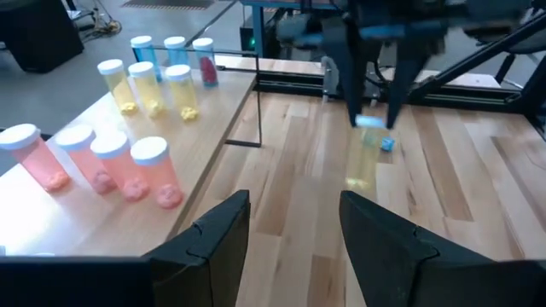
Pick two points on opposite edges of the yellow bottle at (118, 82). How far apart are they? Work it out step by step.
Actual size ≈ 6.5 cm
Edge pixels: (108, 61), (133, 113)
Size in pixels = √((133 - 108)² + (113 - 61)²) = 58 px
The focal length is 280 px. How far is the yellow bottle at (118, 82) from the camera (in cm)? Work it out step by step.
Distance = focal length · actual size / size in pixels = 280 · 6.5 / 58 = 31.4 cm
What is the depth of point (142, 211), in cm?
23.7
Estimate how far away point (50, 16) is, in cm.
258.3
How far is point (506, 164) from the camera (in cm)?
47.0
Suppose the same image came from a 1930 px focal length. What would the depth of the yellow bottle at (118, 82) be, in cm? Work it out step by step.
Distance = focal length · actual size / size in pixels = 1930 · 6.5 / 58 = 216.3 cm
